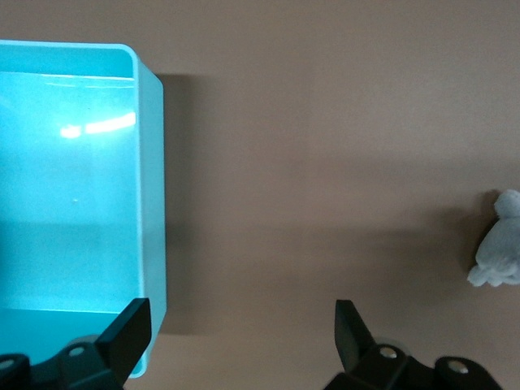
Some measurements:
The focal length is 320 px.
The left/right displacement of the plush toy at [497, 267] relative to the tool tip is twenty-nine centimetres to the right.
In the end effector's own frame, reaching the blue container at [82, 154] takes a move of twenty-one centimetres to the left, ten centimetres up and twenty-two centimetres forward.
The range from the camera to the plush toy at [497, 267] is thirty-seven centimetres.
